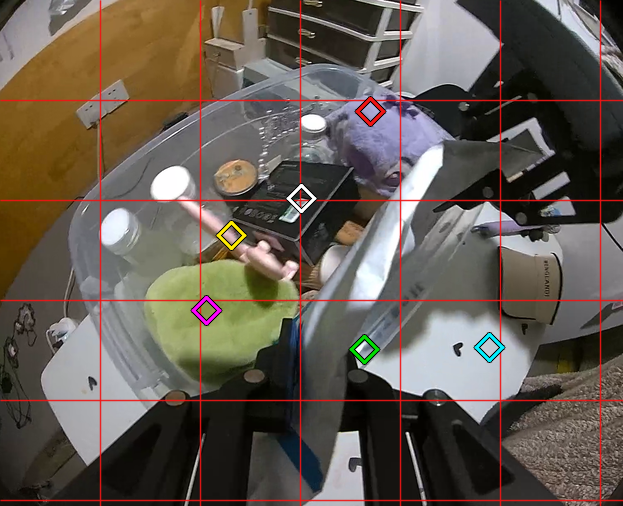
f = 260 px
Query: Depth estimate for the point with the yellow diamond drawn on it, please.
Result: 0.162 m
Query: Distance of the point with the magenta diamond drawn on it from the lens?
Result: 0.160 m
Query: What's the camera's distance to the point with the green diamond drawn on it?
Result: 0.144 m
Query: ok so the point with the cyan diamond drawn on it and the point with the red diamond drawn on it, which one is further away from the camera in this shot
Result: the point with the cyan diamond drawn on it
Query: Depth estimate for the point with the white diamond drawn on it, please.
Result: 0.240 m
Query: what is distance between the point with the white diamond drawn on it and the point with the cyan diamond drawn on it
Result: 0.434 m
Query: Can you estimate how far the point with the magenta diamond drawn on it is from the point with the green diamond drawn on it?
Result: 0.107 m
